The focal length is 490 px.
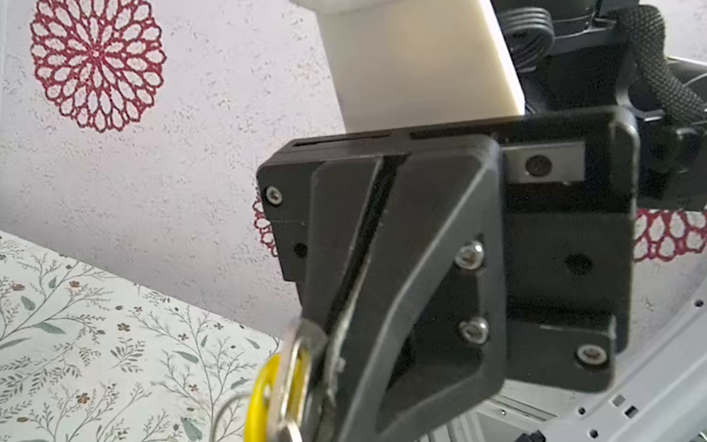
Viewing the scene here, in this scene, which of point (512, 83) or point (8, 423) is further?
point (8, 423)

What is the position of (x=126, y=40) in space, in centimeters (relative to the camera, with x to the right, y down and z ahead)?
(-31.6, -23.6, 63.3)

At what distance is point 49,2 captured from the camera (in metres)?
0.613

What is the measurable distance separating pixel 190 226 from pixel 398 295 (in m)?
0.664

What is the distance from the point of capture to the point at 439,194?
127mm

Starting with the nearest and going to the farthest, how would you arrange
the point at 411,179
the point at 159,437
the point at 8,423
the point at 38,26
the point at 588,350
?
the point at 411,179, the point at 588,350, the point at 8,423, the point at 159,437, the point at 38,26

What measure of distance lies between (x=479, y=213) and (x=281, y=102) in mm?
571

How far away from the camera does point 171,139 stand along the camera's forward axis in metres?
0.680

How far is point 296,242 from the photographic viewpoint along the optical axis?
6.78 inches

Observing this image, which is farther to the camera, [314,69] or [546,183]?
[314,69]

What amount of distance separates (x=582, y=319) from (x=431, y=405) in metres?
0.051

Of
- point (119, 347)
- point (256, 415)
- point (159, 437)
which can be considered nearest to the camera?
point (256, 415)

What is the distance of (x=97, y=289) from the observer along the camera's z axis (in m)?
0.622

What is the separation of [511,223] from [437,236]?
0.037 m

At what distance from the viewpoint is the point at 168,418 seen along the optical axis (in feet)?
1.616

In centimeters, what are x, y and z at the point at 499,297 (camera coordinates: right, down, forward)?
(3.6, 2.0, 14.7)

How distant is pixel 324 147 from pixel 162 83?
57.5cm

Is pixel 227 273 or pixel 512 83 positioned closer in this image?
pixel 512 83

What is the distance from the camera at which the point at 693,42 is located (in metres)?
0.658

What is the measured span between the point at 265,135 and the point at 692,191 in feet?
1.689

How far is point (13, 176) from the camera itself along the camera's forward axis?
68.8 centimetres

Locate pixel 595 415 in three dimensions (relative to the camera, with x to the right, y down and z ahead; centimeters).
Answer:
(17.9, 14.3, 44.7)

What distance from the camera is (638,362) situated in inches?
17.67
